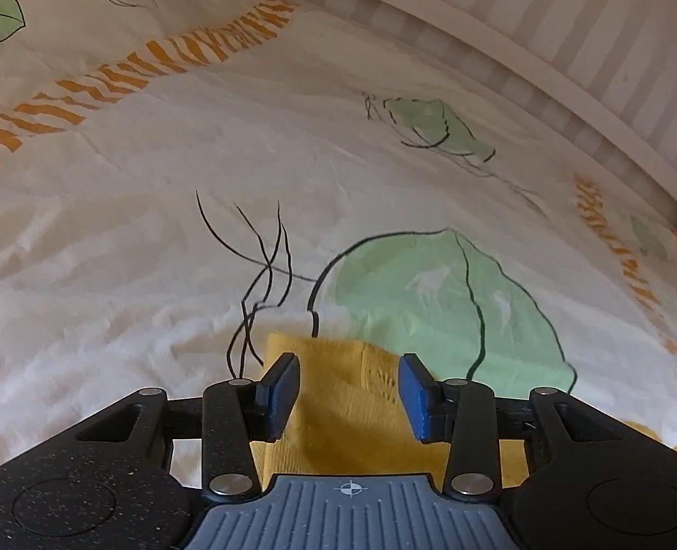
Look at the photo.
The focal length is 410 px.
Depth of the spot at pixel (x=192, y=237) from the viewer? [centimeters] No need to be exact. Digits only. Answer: 25
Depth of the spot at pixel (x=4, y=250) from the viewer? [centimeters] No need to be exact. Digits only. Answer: 17
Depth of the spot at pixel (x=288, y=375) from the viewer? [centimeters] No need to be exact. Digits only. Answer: 12
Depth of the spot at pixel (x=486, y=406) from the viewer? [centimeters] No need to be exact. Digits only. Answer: 9
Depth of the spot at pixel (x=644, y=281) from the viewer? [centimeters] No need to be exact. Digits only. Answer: 60
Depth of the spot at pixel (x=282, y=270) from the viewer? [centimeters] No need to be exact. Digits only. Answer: 27
